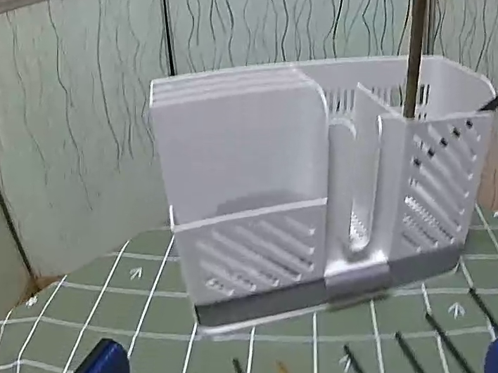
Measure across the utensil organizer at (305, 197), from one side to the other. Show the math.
True span ≈ 18.5 cm
Edge pixels: (315, 61), (354, 296)
Span in pixels = √((354 - 315)² + (296 - 61)²) = 238 px
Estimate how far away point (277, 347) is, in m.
0.32
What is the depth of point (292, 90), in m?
0.26
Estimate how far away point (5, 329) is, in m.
0.32
